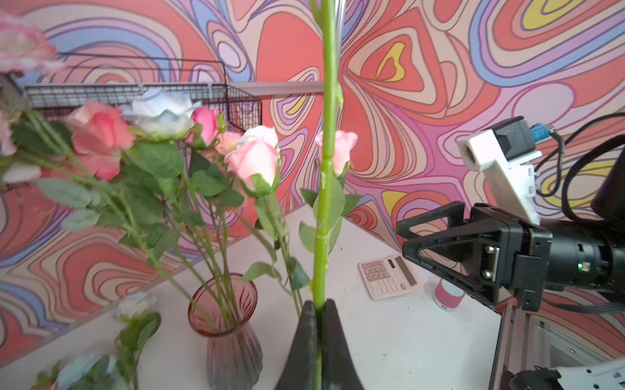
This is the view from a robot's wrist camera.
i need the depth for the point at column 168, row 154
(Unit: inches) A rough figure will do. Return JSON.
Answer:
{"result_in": 11}
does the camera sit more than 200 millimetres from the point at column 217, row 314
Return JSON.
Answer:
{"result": true}
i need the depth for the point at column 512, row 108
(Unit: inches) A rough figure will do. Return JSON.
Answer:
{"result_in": 20}
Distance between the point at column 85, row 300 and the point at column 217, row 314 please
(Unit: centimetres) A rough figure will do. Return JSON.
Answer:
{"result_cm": 42}
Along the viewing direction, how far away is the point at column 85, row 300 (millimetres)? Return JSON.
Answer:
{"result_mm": 513}
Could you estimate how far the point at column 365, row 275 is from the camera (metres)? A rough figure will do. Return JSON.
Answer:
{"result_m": 0.65}
